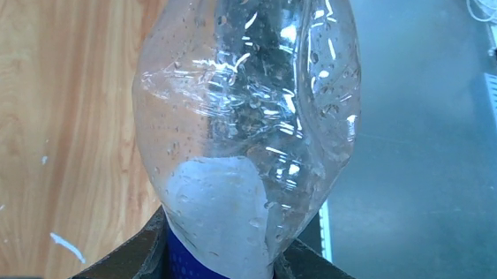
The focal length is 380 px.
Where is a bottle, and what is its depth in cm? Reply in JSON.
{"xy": [245, 85], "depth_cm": 7.5}
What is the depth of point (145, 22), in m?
0.375
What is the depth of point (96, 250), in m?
0.296
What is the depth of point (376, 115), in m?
0.469
